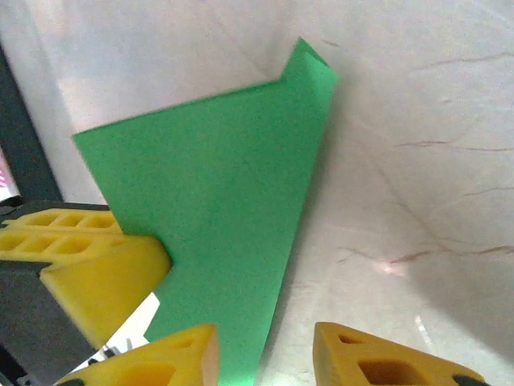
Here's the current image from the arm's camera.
Find the left/right offset of the plane at (219, 202) relative to the tips of the gripper. [cm] From here, 1.5 centimetres to the left.
What is the depth gap between the gripper fingertips and the plane at (219, 202), along the approach direction only? [cm] That'd be 3.7 centimetres.
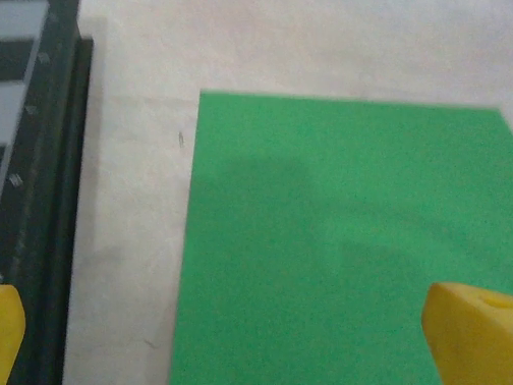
Find the left/right offset of the chessboard at (32, 206) relative to the tips of the gripper. [cm] From here, 7.0 centimetres to the left.
What is the depth gap between the gripper fingertips and the chessboard at (32, 206), along the approach direction only? [cm] That'd be 5.8 centimetres.
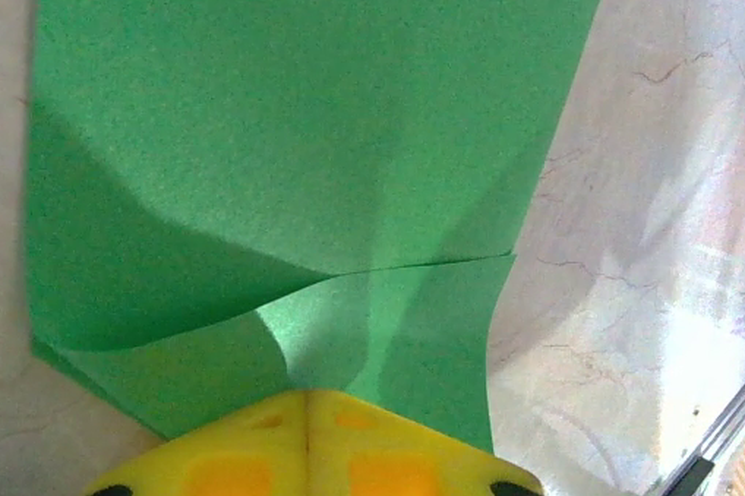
What is the depth gap between the gripper fingertips and the sheet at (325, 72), along the approach direction only? [cm] That'd be 0.9 centimetres.
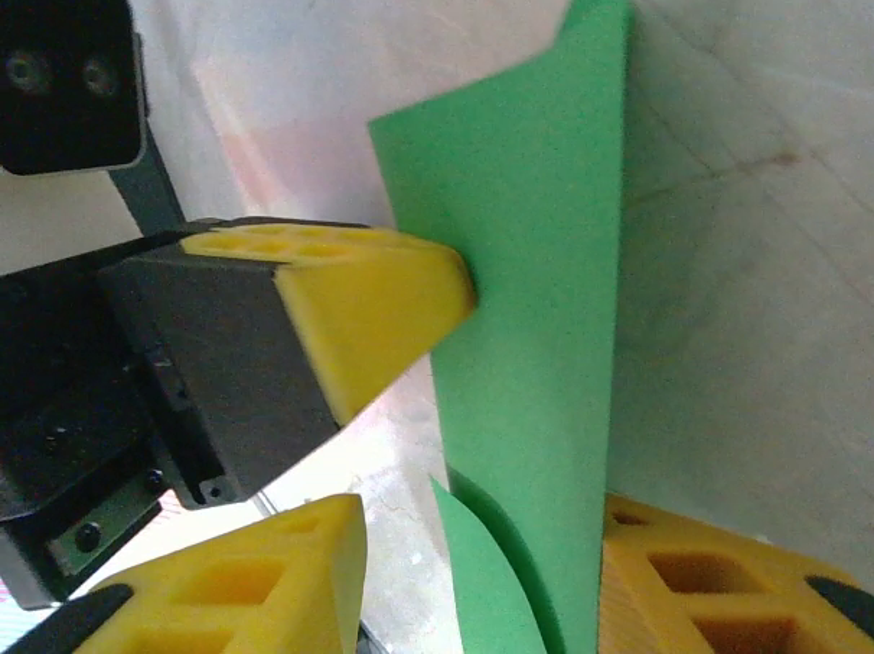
What is the depth gap between the gripper fingertips and the paper at (534, 251), along the approach direction only? [cm] That'd be 3.1 centimetres.
